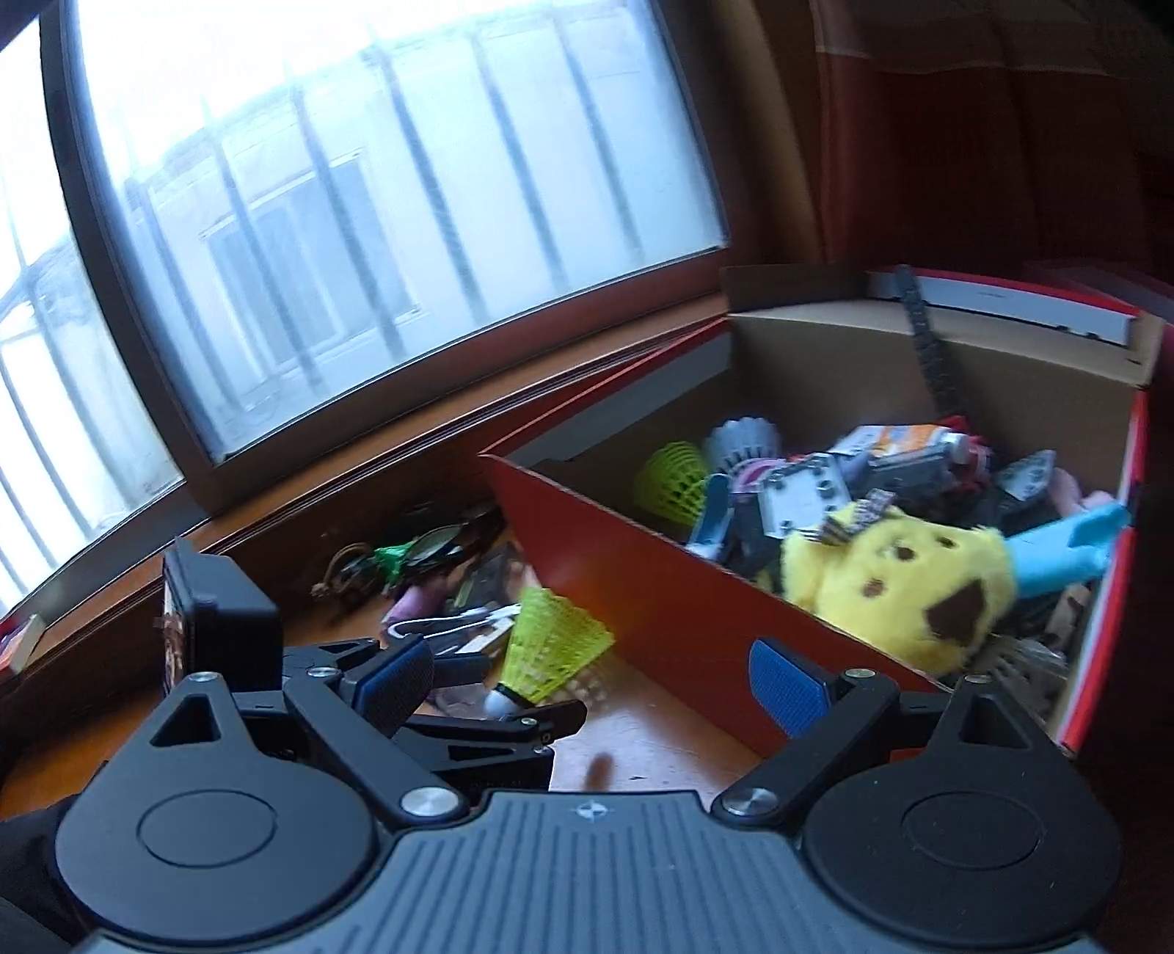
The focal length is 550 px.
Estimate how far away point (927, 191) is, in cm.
49.5
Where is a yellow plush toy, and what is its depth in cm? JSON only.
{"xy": [919, 591], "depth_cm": 16.2}
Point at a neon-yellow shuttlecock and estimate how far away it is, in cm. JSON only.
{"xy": [670, 481], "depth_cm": 38.7}
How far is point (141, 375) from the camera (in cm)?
41.9
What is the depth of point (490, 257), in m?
0.646
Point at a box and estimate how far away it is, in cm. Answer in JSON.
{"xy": [821, 369], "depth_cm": 37.8}
